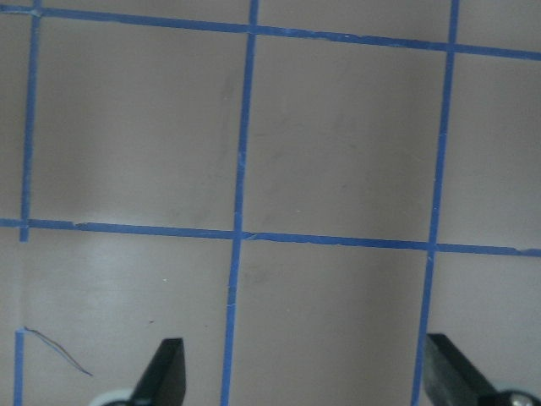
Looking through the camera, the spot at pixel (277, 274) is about 18.5 in away.
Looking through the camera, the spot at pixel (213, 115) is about 17.8 in away.
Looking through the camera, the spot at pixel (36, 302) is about 18.0 in away.
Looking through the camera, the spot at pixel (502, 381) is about 19.5 in away.
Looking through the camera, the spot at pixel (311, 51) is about 17.9 in away.
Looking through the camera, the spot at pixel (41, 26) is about 17.2 in away.
